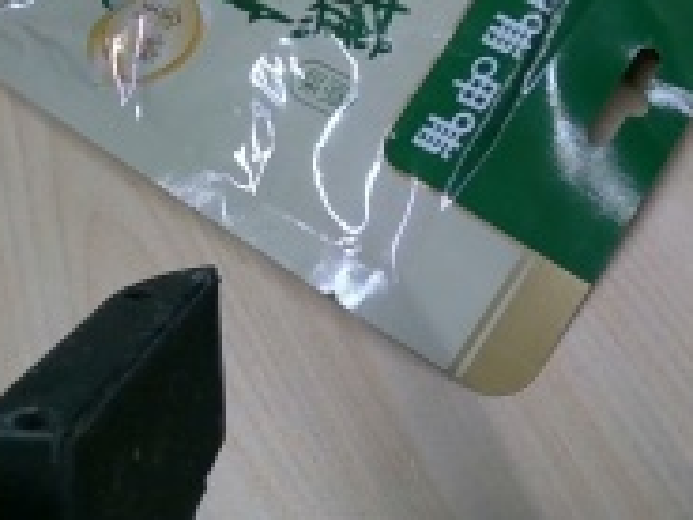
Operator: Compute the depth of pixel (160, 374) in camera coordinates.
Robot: 7.8 centimeters or so.
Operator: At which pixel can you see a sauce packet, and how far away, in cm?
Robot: (397, 43), 18.0 centimeters
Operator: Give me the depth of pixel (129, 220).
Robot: Around 18.5 centimeters.
